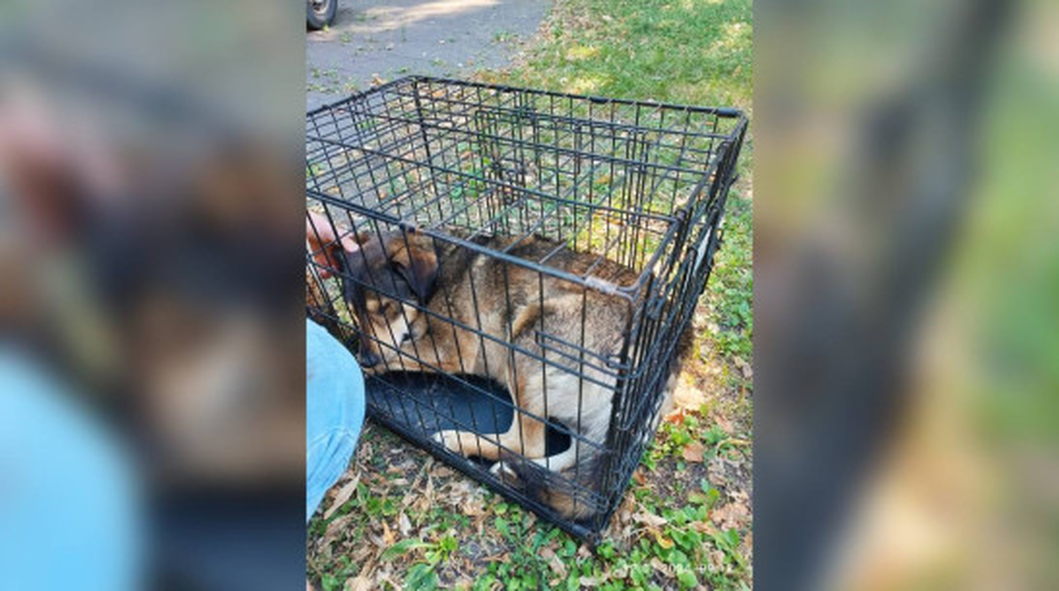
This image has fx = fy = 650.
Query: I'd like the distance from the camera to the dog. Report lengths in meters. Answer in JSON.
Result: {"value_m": 1.120}
